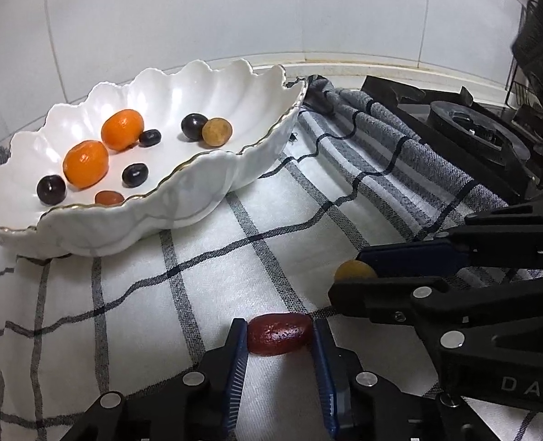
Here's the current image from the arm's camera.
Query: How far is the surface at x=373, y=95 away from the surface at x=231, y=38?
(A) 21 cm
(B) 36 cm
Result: A
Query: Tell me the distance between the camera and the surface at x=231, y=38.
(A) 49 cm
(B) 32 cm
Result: B
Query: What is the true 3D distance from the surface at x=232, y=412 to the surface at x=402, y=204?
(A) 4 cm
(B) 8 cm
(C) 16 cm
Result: C
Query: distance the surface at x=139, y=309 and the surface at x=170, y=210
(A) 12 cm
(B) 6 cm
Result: B
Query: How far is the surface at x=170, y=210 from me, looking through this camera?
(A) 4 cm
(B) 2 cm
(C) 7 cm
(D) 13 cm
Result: D
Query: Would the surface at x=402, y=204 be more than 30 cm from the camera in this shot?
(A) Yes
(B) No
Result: B
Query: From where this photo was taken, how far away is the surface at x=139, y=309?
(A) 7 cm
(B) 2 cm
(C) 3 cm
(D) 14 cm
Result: D
